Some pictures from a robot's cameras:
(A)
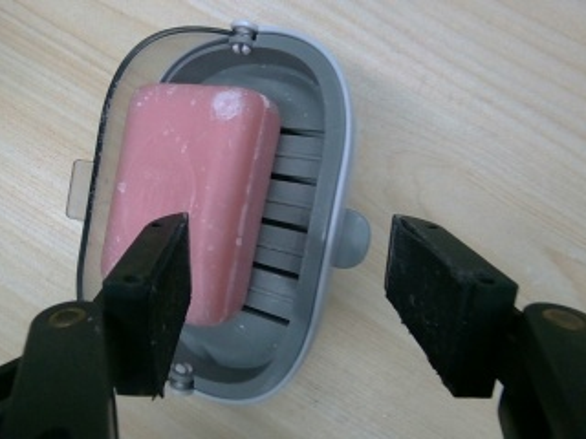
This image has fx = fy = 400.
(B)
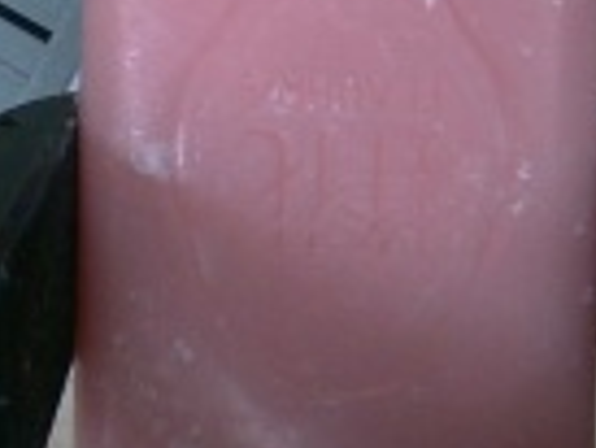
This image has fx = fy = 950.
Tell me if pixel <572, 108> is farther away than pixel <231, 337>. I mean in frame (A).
yes
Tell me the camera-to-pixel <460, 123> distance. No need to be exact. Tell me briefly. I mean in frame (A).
Approximately 19cm.
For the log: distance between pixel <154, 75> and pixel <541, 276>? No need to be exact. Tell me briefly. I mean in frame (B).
About 4cm, straight-line.
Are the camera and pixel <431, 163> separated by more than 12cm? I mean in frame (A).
yes
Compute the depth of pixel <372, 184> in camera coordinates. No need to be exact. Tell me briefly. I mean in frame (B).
Pixel <372, 184> sits about 8cm away.
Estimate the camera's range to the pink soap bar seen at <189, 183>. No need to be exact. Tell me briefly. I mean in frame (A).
Roughly 14cm.
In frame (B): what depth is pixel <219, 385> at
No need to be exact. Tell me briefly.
About 8cm from the camera.
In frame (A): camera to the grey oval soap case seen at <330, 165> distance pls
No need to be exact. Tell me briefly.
Approximately 14cm.
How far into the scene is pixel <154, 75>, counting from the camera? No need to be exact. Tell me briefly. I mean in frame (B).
It's 8cm away.
